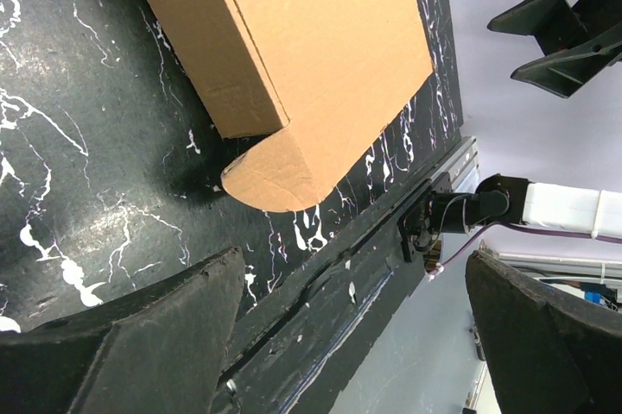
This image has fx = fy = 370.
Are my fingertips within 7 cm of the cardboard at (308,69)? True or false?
False
